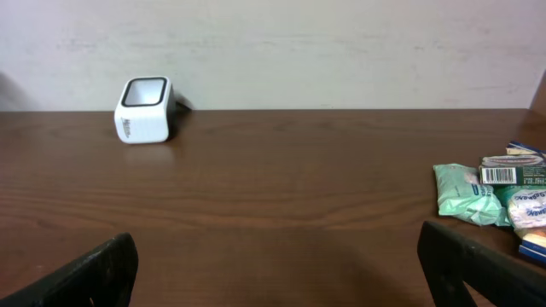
Operator: From the wrist camera view, how far is the pale green packet at (469, 201) from the fingertips? Round it.
Robot: 0.32m
Operator: Lateral offset, tool tip to the white barcode label at (499, 175)? Round it.
Robot: right: 0.27m
Operator: Along the tool's pointing axis, how far past the tip is the white barcode label at (499, 175)? Round it.
Robot: 0.22m
